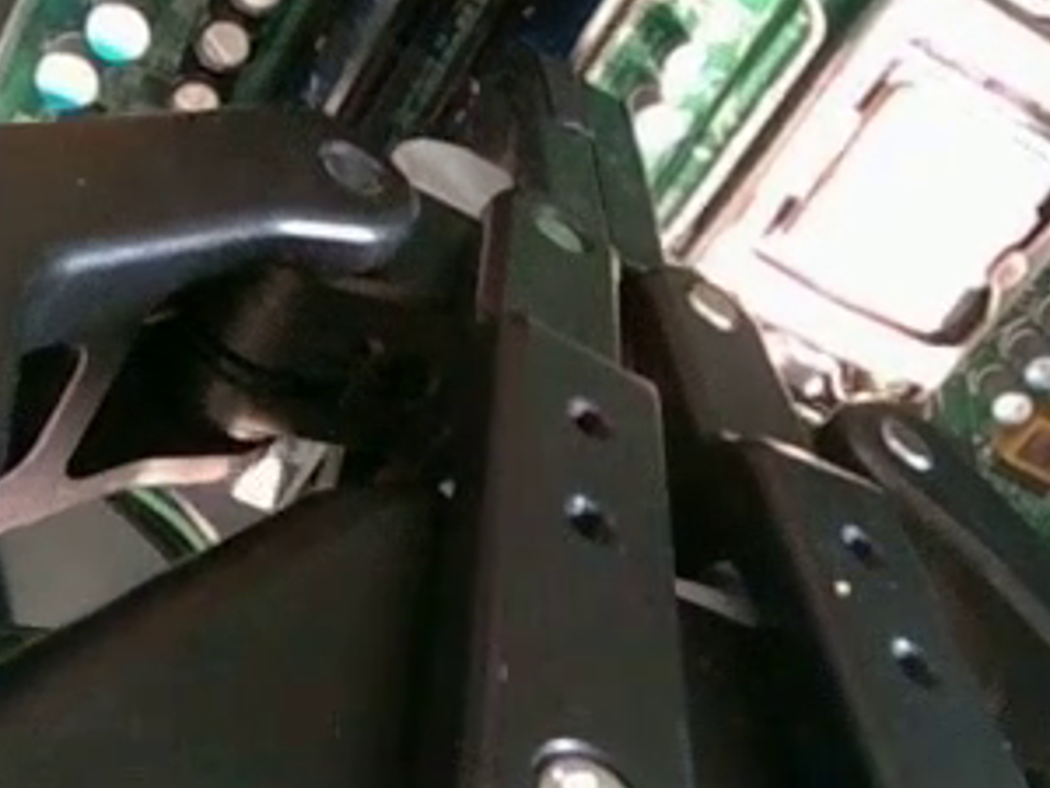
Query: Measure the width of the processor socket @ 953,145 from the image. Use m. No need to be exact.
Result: 0.05m or so.
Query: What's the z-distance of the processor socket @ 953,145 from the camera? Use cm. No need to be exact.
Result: About 19cm.
